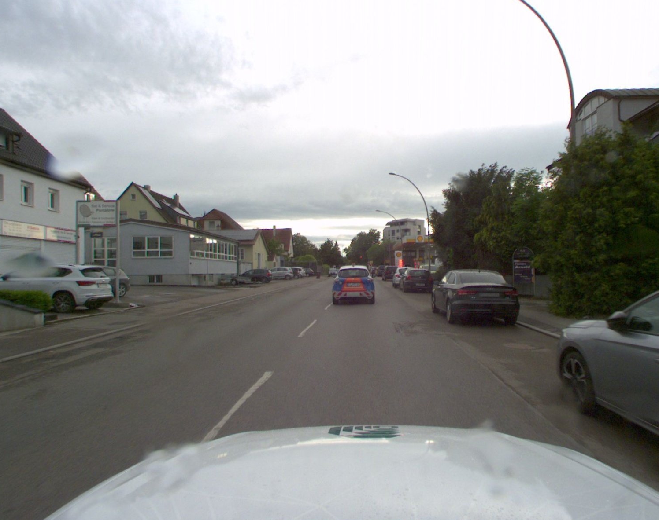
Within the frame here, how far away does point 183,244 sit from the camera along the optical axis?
114ft

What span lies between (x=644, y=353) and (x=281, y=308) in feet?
45.9

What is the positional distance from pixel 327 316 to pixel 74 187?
24.3m

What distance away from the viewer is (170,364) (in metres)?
7.29

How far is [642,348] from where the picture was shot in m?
3.27

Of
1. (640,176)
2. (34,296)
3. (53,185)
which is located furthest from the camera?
(53,185)

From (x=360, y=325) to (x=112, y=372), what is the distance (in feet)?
18.4

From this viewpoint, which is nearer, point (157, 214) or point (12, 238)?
point (12, 238)

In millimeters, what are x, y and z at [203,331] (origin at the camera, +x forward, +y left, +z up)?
(11071, 3144, -1781)

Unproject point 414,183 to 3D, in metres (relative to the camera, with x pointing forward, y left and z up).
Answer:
(38.61, -7.90, 6.89)

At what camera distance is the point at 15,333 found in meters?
11.3

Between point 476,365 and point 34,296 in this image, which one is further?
point 34,296

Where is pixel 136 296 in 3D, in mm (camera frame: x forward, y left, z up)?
(21832, 9423, -1813)

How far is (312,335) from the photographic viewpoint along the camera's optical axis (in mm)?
9338

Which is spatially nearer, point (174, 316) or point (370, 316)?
point (370, 316)

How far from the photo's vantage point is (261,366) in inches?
263

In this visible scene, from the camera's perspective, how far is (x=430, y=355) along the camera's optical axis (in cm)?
699

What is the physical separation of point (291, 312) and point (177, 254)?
73.3 ft

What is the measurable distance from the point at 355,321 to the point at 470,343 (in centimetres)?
400

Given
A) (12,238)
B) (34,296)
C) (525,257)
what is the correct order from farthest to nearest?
(12,238) > (525,257) > (34,296)

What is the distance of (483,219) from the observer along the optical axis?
21750mm

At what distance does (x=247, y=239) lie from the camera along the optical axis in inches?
2130

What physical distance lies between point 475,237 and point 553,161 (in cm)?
914
